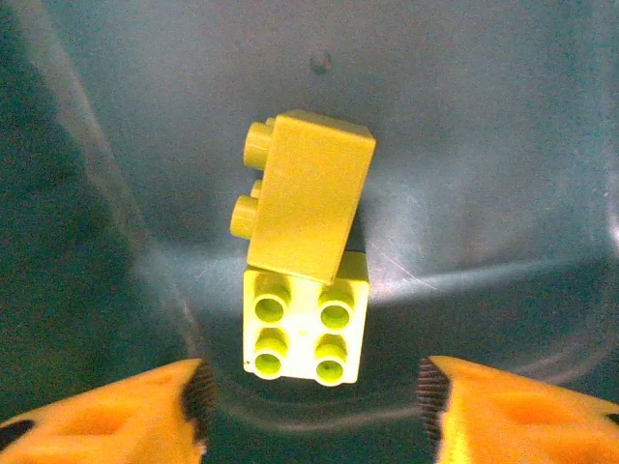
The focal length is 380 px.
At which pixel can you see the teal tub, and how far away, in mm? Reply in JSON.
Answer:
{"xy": [483, 145], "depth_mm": 98}

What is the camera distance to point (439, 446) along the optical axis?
86 millimetres

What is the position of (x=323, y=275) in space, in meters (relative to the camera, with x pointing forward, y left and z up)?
(0.080, -0.002, -0.009)

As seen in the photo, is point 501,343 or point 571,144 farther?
point 501,343

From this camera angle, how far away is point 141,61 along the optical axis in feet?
0.316

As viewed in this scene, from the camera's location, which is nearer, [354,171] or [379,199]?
[354,171]

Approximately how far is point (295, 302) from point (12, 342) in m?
0.061

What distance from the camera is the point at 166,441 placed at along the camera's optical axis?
0.068 m

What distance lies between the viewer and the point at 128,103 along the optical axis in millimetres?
100

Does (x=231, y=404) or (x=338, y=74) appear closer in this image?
(x=338, y=74)

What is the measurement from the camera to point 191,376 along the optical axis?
8.1 centimetres

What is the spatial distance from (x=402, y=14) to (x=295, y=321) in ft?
0.261

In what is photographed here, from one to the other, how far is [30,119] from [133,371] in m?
0.069

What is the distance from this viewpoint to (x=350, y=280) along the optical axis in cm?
9.3

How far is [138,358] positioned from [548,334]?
0.121 metres

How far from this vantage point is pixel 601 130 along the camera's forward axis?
0.308 feet

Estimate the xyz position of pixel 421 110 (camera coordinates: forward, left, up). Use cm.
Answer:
(9.6, -2.8, 3.1)

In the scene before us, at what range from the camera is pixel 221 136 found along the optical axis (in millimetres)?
102
